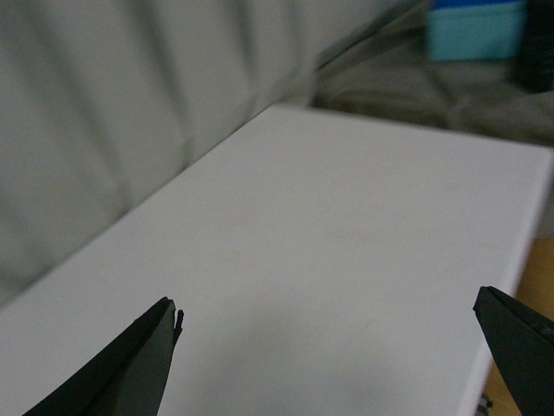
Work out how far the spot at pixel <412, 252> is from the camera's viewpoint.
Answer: About 392 mm from the camera.
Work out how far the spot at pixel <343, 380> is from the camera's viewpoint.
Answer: About 302 mm from the camera.
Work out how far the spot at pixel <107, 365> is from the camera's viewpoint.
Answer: About 74 mm from the camera.
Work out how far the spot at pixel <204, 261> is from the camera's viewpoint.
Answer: About 428 mm from the camera.
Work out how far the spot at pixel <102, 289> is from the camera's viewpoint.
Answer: About 417 mm from the camera.
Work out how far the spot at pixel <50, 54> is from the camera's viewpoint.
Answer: About 370 mm from the camera.
